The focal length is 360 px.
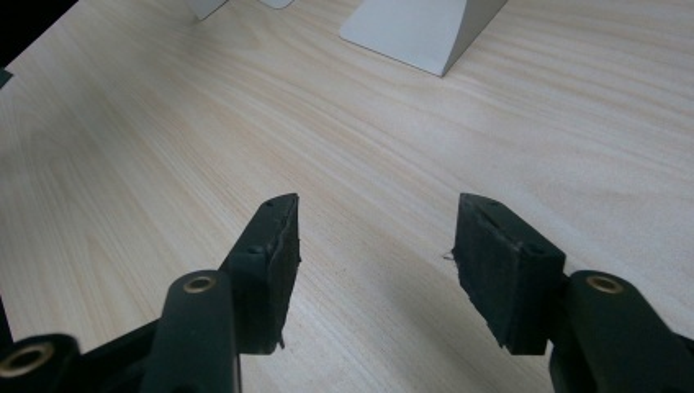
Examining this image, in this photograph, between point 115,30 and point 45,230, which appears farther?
point 115,30

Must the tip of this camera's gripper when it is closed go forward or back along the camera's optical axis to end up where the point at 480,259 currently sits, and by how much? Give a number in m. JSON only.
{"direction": "back", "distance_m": 0.027}

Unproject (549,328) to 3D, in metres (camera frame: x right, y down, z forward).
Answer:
(0.040, 0.026, 0.070)

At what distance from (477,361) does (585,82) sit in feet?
0.43

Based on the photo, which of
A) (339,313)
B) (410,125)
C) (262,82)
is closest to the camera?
(339,313)

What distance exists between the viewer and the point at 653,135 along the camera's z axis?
0.470 ft

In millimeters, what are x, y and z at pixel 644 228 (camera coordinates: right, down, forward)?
(110, 12, 131)

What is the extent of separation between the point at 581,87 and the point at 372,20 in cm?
12.7

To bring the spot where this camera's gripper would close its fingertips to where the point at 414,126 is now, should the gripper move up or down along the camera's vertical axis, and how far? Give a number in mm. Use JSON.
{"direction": "up", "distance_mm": 42}

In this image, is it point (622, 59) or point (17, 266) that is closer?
point (622, 59)

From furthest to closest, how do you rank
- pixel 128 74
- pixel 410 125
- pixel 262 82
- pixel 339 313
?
1. pixel 128 74
2. pixel 262 82
3. pixel 410 125
4. pixel 339 313

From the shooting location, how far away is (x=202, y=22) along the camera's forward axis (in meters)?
0.29

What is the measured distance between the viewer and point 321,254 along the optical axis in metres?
0.17

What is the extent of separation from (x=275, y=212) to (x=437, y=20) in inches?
6.77

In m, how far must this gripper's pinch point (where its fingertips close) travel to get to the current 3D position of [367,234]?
0.05

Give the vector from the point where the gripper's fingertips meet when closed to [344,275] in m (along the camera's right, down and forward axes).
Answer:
(-0.010, 0.029, 0.048)

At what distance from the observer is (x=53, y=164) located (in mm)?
276

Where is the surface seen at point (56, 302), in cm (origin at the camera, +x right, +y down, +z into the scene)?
(-17.5, 6.4, 21.3)

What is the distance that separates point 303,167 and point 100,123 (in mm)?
195

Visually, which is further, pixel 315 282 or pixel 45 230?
pixel 45 230

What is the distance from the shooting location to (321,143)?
197 millimetres

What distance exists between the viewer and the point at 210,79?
0.26 meters

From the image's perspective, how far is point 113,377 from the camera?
0.06 metres

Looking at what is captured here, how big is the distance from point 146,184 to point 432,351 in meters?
0.20

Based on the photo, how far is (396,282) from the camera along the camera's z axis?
0.15 metres

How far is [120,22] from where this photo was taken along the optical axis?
34.4 cm

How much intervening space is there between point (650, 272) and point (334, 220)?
124 mm
